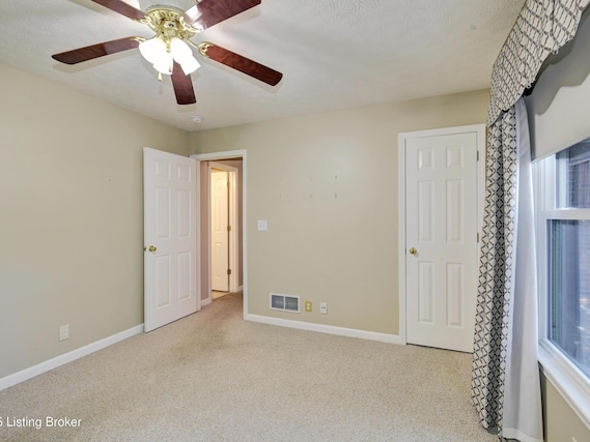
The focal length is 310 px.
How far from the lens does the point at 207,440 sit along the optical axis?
1.74 m

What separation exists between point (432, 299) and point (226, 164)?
3.46m

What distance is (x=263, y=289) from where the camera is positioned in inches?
142

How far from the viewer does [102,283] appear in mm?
2957

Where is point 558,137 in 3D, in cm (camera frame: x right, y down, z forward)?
(121, -39, 144)

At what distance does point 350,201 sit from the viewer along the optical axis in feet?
10.4

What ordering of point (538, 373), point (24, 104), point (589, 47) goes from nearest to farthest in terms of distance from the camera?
point (589, 47)
point (538, 373)
point (24, 104)

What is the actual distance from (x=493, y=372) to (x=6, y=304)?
327 cm

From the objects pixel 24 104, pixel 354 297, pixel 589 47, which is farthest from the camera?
pixel 354 297

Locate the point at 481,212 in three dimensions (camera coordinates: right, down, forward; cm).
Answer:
(160, -7, 268)

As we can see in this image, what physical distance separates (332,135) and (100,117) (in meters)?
2.20

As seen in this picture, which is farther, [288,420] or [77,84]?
[77,84]

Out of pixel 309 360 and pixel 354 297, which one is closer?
pixel 309 360

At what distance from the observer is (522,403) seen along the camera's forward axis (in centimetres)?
168

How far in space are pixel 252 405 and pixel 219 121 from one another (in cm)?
284

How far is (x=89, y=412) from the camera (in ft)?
6.47

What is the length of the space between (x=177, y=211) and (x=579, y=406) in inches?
141

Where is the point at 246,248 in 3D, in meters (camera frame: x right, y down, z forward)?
(-0.57, 0.33, 3.67)

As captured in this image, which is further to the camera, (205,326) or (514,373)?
(205,326)

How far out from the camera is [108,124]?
297cm

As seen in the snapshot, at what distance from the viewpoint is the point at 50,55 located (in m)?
2.13

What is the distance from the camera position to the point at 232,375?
7.96ft

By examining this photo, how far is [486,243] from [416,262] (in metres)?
1.00
